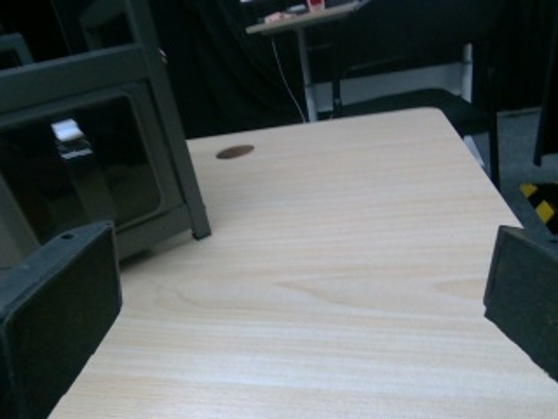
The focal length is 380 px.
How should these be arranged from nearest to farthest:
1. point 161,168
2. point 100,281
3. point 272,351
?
point 100,281
point 272,351
point 161,168

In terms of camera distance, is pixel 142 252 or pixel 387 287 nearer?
pixel 387 287

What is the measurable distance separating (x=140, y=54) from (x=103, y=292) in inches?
10.28

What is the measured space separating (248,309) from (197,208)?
0.129m

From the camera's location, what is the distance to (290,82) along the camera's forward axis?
2.245 metres

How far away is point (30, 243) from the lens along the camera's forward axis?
0.943ft

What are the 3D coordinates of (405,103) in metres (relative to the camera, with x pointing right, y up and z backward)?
(0.423, 0.354, -1.285)

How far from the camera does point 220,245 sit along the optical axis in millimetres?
360

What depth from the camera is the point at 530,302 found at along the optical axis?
0.262ft

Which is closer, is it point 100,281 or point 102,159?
point 100,281

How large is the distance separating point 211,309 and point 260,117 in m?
2.185

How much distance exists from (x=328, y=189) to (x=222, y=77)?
6.682ft

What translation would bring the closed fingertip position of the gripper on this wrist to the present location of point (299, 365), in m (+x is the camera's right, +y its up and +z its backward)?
(0.006, -0.083, -0.106)

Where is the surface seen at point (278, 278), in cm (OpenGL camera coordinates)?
(-0.1, -5.4, -29.7)

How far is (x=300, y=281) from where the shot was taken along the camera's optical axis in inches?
11.31

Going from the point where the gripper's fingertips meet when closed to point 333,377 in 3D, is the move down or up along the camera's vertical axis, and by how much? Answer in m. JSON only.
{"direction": "down", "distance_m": 0.085}

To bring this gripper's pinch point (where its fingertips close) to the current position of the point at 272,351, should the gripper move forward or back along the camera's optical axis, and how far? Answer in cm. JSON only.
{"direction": "forward", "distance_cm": 11.8}

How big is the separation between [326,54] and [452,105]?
0.971 meters

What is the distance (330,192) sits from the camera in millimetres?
418

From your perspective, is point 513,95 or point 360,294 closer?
point 360,294

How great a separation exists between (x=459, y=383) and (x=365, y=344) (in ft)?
0.169

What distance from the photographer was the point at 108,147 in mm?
297

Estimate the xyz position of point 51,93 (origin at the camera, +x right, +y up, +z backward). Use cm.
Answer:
(-16.3, 8.3, -26.5)

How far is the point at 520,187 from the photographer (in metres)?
1.500

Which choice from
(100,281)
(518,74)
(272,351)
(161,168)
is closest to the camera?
(100,281)

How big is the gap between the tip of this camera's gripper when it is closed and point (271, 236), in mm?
245

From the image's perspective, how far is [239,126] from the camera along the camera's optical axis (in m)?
2.392
